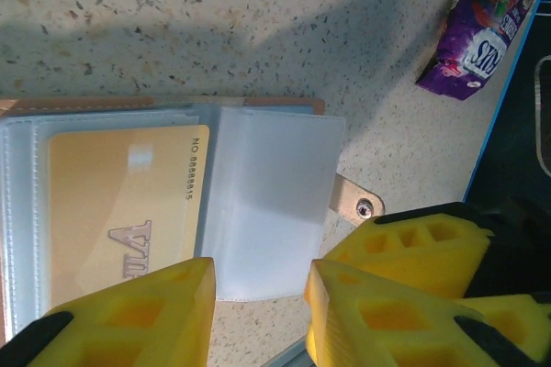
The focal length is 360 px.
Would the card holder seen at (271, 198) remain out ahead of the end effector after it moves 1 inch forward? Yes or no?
yes

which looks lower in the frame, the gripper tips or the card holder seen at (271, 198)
the gripper tips

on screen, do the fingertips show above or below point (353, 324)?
above

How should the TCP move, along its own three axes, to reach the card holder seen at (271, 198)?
0.004 m right, 0.023 m down and 0.068 m forward

